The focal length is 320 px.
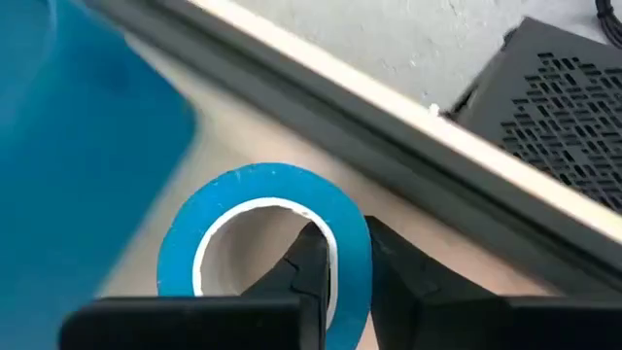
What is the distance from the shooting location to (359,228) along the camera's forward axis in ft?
0.279

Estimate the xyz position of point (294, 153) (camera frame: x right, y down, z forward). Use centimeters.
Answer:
(-0.6, -0.8, 10.8)

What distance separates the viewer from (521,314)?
1.37 inches

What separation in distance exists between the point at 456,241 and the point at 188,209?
3.21 inches

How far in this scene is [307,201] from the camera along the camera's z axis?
0.282ft

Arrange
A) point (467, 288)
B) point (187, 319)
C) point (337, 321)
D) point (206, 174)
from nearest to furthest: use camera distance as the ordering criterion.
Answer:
point (187, 319), point (467, 288), point (337, 321), point (206, 174)

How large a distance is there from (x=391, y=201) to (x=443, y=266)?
0.036 meters

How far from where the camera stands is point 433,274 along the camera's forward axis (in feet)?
0.216

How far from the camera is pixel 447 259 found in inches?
3.93

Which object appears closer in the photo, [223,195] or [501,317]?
[501,317]

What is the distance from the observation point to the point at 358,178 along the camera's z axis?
0.104 m

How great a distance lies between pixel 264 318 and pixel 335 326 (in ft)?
0.178

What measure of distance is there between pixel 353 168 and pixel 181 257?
0.058 meters

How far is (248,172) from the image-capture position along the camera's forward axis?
8.7 cm

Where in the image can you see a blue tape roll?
(262, 210)

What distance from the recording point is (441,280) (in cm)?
6.3

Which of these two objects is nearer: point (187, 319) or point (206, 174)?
point (187, 319)

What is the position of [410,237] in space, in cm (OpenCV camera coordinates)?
(3.2, 2.0, 10.2)
